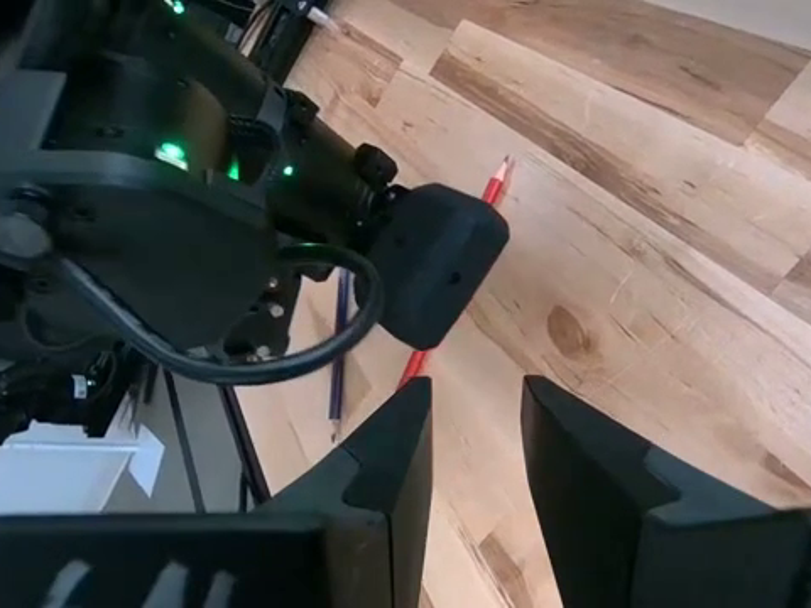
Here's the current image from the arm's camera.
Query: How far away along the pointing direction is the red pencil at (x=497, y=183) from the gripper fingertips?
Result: 23.3 centimetres ahead.
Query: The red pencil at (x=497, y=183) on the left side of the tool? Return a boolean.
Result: false
